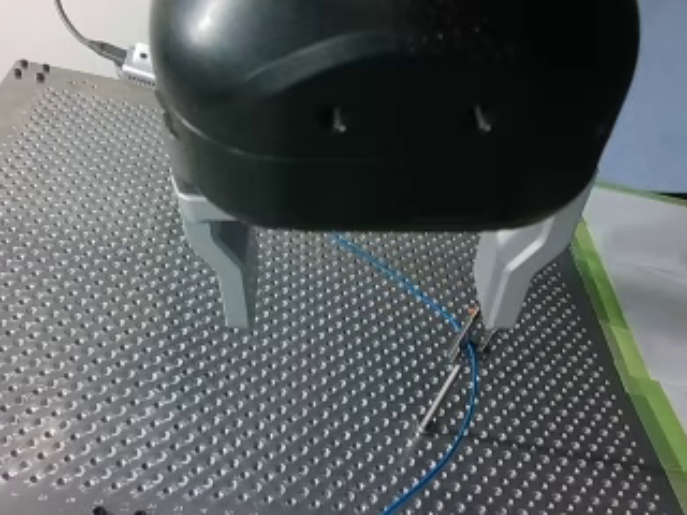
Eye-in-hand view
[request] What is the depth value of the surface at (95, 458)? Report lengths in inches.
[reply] about 20.3 inches
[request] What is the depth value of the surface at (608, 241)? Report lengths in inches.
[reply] about 38.8 inches
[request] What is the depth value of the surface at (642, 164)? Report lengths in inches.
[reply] about 46.9 inches
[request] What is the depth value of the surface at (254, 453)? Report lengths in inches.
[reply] about 21.9 inches
